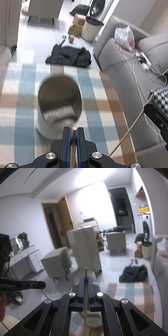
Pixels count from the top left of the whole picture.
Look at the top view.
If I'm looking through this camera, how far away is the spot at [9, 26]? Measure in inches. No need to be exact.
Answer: 30 inches
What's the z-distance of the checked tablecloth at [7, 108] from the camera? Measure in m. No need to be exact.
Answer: 0.36 metres
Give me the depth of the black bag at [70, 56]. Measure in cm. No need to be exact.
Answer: 110 centimetres
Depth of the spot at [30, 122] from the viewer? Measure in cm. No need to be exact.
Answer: 36 centimetres
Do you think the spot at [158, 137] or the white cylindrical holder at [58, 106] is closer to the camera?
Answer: the white cylindrical holder at [58, 106]
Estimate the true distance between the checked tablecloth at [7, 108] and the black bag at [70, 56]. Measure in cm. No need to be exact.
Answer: 82 centimetres
